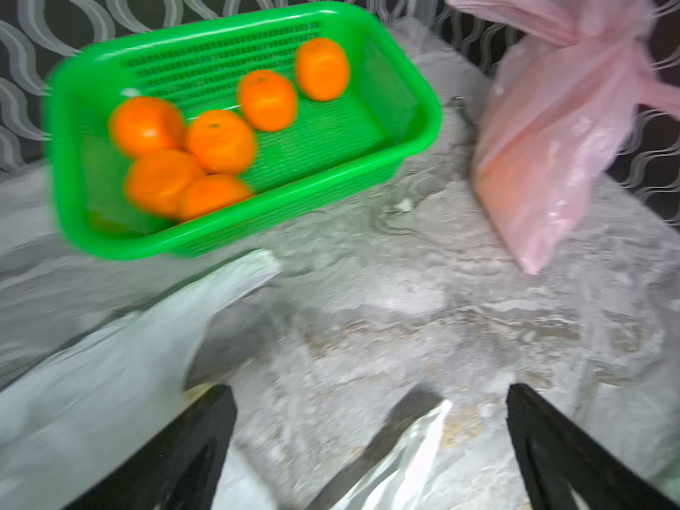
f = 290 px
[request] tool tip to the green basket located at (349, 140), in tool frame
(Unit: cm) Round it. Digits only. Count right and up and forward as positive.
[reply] [-3, 2, 38]
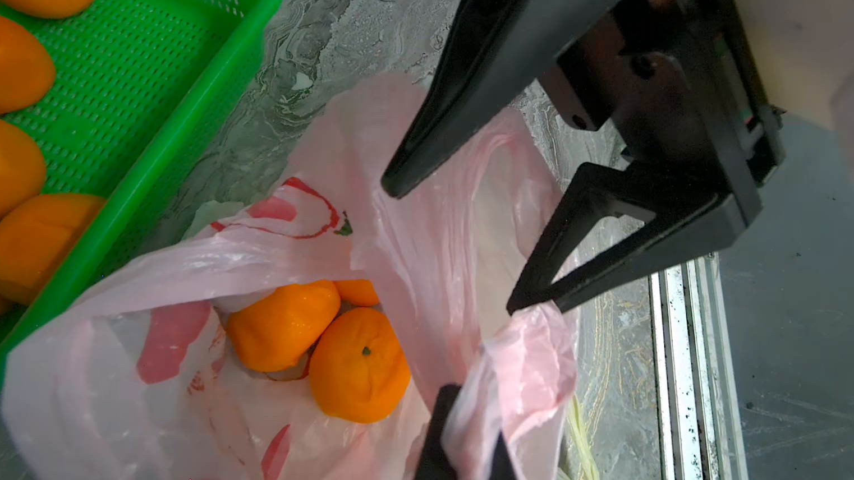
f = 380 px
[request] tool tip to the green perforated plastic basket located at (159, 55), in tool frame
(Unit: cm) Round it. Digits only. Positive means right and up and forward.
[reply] [-30, 4, 32]
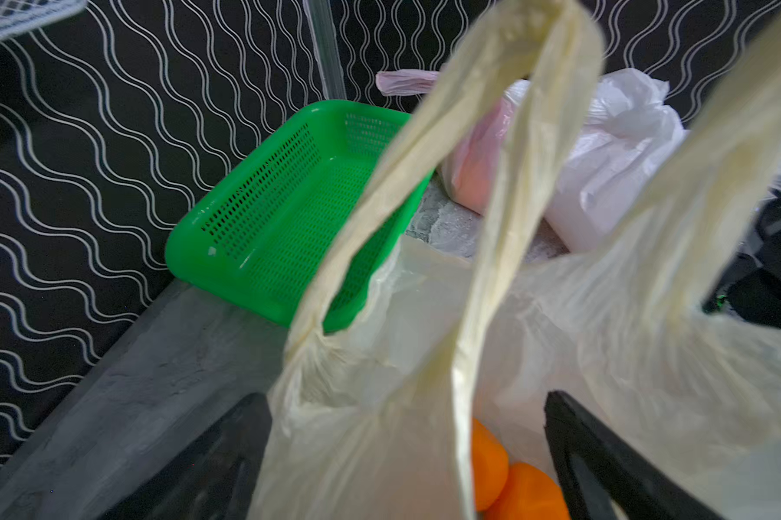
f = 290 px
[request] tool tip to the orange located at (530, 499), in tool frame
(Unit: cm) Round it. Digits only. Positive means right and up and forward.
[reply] [9, -18, 6]
